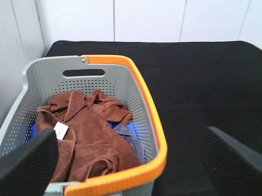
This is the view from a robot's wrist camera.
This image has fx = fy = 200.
Taking depth into account, pixel (235, 93) and the grey basket at (152, 123) are 54 centimetres apart.
Taking depth into account, pixel (224, 167) and pixel (175, 76) are 77 centimetres apart.
Taking depth into account, pixel (23, 79) and pixel (192, 184) are 45 centimetres apart.
Taking depth into account, pixel (201, 40) and pixel (211, 184) are 99 centimetres apart.
As far as I can tell, the grey basket at (152, 123) is 36 centimetres from the camera.
The depth of pixel (175, 76) is 85 centimetres.
